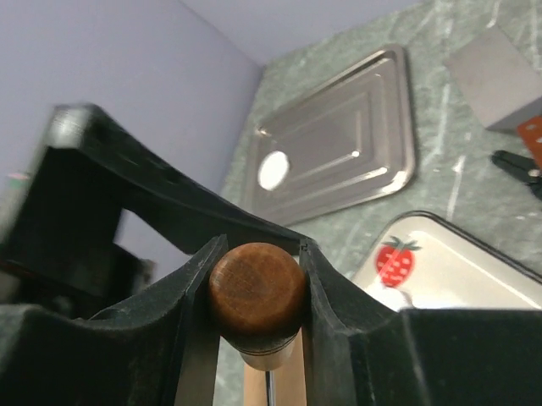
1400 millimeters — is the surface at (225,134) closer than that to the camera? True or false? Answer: true
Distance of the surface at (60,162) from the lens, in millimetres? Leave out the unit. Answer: 138
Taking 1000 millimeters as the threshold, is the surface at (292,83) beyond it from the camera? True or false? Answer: false
